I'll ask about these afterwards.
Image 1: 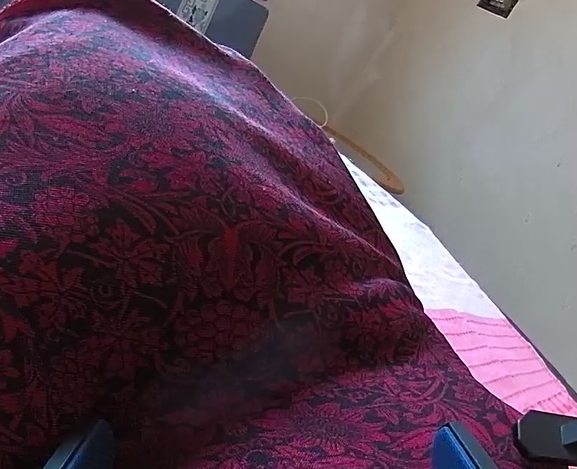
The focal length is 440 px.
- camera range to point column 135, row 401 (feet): 0.3
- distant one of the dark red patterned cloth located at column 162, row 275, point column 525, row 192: point column 525, row 192
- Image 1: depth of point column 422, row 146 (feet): 5.7
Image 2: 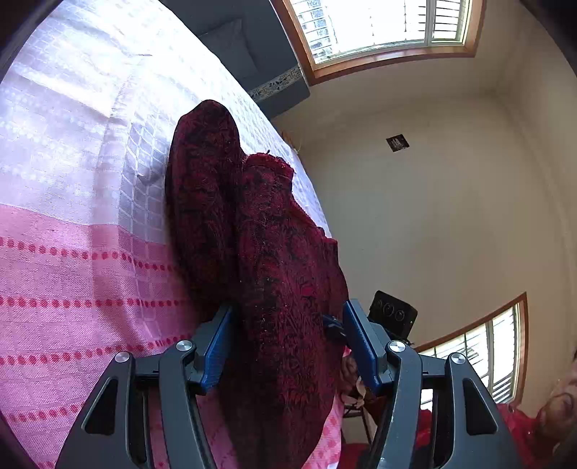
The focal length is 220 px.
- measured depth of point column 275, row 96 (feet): 3.9
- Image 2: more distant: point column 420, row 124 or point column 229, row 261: point column 420, row 124
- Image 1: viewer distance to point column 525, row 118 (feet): 4.8
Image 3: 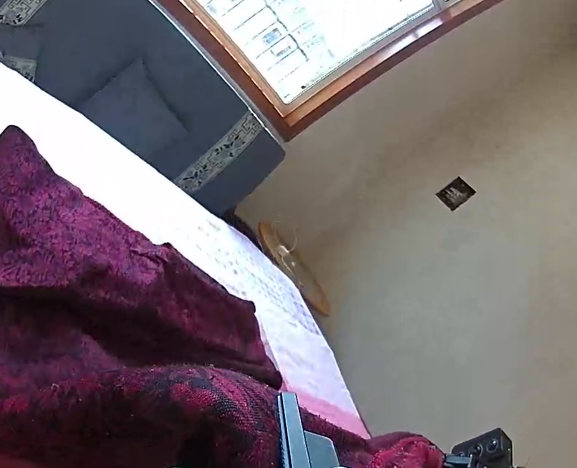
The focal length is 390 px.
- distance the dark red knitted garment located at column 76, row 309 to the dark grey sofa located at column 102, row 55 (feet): 4.0
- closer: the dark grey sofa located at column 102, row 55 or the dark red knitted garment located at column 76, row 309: dark red knitted garment
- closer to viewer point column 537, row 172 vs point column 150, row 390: point column 150, row 390
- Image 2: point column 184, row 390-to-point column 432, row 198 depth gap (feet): 5.3
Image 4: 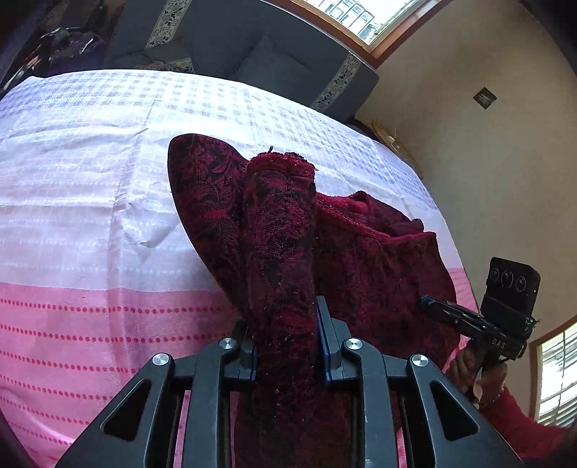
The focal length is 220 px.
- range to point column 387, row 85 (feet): 4.1
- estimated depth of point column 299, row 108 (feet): 1.4
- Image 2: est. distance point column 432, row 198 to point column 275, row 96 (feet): 5.0
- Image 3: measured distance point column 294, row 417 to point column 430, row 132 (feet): 8.0
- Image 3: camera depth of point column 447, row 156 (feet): 7.3
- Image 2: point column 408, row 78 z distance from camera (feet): 4.5
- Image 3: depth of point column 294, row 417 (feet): 0.3
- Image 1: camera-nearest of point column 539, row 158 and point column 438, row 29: point column 539, row 158
